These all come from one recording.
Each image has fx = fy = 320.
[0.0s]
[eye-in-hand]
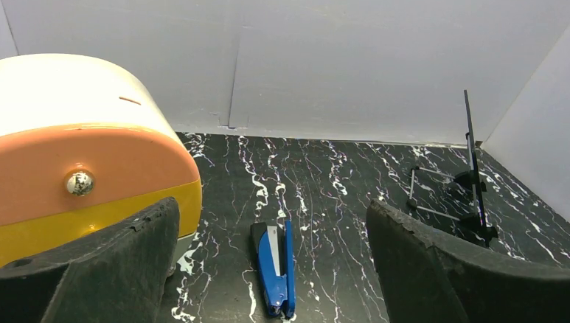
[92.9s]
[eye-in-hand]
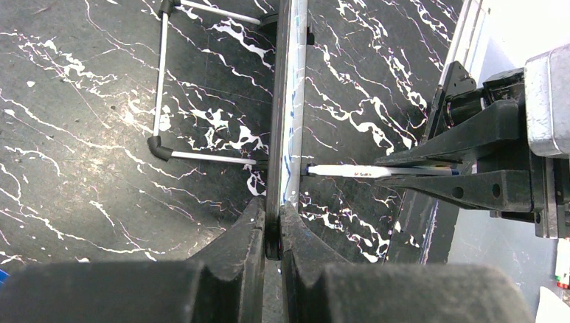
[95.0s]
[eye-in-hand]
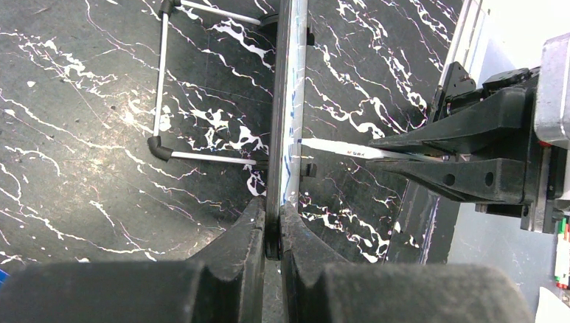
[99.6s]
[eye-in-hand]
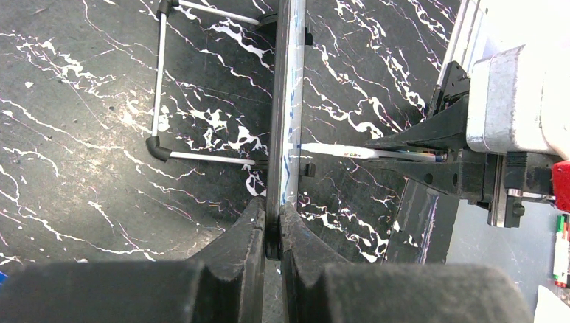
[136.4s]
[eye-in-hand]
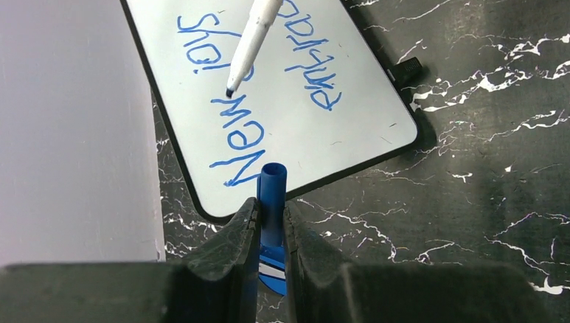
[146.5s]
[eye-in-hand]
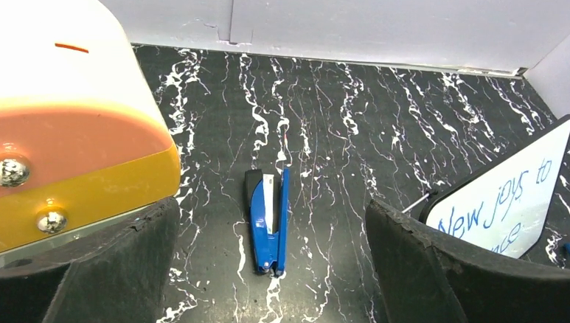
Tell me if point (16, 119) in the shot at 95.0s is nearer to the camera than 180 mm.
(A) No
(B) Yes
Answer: A
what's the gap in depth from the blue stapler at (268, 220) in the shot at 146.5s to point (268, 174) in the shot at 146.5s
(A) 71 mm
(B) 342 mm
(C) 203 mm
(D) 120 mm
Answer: A
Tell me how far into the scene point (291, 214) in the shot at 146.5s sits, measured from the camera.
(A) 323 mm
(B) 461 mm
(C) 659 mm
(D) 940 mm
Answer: B
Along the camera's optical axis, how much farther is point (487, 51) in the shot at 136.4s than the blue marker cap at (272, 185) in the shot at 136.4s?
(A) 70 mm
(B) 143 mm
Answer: B
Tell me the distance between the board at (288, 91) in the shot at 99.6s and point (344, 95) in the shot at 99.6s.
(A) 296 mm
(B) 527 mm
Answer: A
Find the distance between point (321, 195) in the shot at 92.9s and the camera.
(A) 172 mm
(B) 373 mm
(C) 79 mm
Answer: B
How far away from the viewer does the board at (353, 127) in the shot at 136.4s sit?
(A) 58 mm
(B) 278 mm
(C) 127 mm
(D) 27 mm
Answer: B
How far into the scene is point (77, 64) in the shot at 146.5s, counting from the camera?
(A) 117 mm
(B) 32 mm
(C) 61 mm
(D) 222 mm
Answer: D
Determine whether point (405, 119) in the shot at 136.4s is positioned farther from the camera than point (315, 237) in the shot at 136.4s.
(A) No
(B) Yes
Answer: B
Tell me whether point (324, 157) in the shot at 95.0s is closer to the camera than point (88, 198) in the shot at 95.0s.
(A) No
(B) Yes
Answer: A
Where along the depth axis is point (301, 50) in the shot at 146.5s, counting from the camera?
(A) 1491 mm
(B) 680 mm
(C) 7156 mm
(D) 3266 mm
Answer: B
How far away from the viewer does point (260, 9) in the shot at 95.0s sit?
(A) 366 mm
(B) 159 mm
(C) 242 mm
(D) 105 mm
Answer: A
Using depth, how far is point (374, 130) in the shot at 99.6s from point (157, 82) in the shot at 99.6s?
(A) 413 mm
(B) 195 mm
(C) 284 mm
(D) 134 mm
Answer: C
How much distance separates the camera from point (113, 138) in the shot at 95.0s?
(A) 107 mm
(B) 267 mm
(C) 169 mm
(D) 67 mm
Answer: B
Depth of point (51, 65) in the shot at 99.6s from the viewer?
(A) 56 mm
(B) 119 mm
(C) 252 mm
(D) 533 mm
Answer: C
